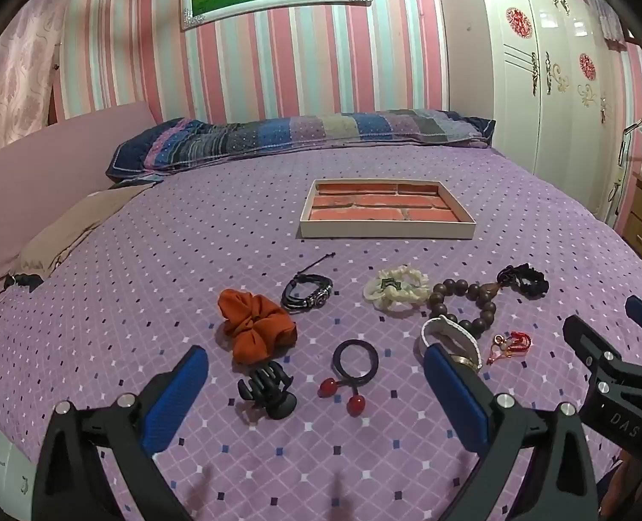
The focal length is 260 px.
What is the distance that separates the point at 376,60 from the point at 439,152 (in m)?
1.01

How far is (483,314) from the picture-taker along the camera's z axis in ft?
0.89

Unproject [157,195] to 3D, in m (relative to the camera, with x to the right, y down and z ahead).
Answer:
(-0.639, -0.260, 0.865)

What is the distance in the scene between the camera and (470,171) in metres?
0.82

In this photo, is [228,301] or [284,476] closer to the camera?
[284,476]

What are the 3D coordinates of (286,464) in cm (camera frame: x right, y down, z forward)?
(-2.9, 17.7, 17.6)

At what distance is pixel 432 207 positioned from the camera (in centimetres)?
56.6

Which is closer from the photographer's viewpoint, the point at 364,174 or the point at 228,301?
the point at 228,301

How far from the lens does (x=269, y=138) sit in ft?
3.81

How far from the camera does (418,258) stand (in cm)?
40.6

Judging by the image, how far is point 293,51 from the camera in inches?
54.39

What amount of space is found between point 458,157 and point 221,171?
102.7 cm

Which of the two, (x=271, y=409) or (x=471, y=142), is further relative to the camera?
(x=471, y=142)

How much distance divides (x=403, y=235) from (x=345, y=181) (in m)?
0.26

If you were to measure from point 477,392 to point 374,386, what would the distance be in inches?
7.11

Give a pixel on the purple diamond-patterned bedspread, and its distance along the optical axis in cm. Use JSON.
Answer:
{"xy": [143, 287], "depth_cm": 38.3}

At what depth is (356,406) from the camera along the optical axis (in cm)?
20.7

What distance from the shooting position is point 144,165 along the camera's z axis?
117.9cm
